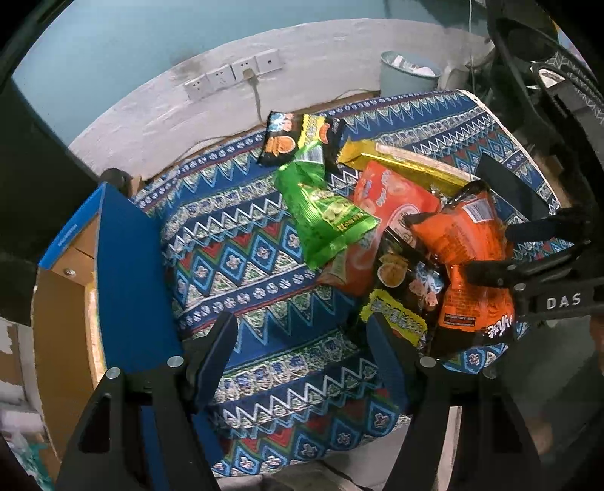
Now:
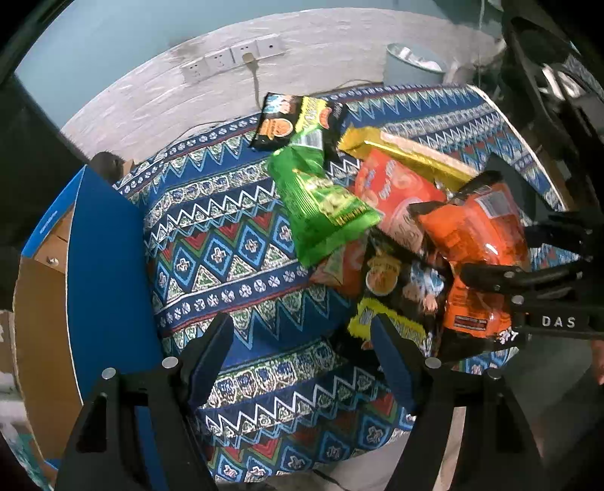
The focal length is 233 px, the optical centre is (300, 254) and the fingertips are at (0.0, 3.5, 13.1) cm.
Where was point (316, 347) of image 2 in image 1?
[324, 341]
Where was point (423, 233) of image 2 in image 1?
[416, 238]
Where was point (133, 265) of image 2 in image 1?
[152, 274]
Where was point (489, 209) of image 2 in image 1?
[475, 215]
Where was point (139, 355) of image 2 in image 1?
[160, 355]
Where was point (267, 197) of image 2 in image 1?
[275, 209]
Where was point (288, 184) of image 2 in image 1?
[294, 197]
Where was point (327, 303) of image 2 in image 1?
[333, 302]
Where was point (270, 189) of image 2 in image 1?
[277, 201]
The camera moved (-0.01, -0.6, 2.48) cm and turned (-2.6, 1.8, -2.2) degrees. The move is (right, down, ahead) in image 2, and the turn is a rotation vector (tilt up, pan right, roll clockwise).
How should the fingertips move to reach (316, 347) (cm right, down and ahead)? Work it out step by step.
Match in image 1: (324, 341)
Lens distortion: small
Without the rotation = (324, 341) rotated by (2.6, -1.8, 2.2) degrees = (313, 330)
Parallax in y = 330 - 347 = -17 px
Pixels from centre = 330 - 254 = 76 px
Depth = (focal length · move down - pixels from centre · move ahead) / parallax = (233 · (-0.6) - 76 · 2.48) / (-17) = (-139.8 - 188.48) / (-17) = -328.28 / (-17) = 19.3 cm
Right of the camera ≈ 1.4 cm
Down from the camera ≈ 8.2 cm
From the fingertips = (right, down, depth) - fingertips = (1.4, 8.2, 19.3) - (0.0, 3.5, 13.1) = (1.4, 4.7, 6.2) cm
Is that point where the fingertips would close? no
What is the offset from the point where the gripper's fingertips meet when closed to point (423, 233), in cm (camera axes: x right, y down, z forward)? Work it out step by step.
Match in image 1: (416, 238)
Lens distortion: significant, but it mostly cancels in the depth
Without the rotation = (416, 238) rotated by (2.6, -1.8, 2.2) degrees = (408, 232)
Parallax in x = 408 - 423 = -15 px
Pixels from centre = 408 - 300 = 108 px
Depth = (focal length · move right - pixels from centre · move ahead) / parallax = (233 · (-0.01) - 108 · 2.48) / (-15) = (-2.33 - 267.84) / (-15) = -270.17 / (-15) = 18.0 cm
Right of the camera ≈ 10.6 cm
Down from the camera ≈ -1.8 cm
From the fingertips = (right, down, depth) - fingertips = (10.6, -1.8, 18.0) - (0.0, 3.5, 13.1) = (10.6, -5.3, 4.9) cm
Is that point where the fingertips would close? no
